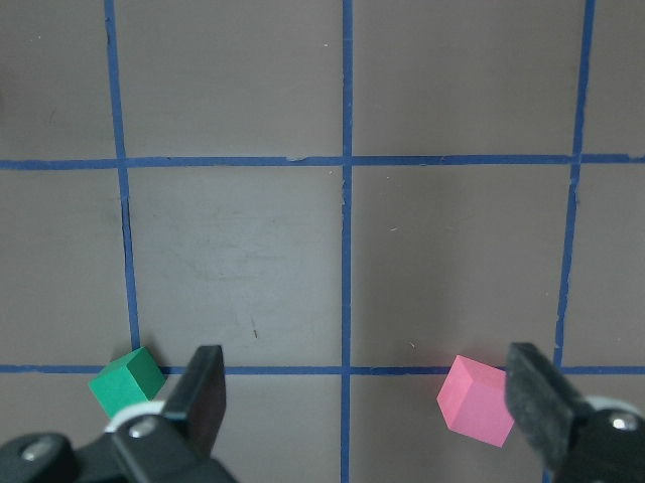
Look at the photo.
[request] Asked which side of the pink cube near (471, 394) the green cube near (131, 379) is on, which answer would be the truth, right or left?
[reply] left
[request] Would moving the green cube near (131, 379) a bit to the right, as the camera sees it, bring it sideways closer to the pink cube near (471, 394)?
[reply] yes
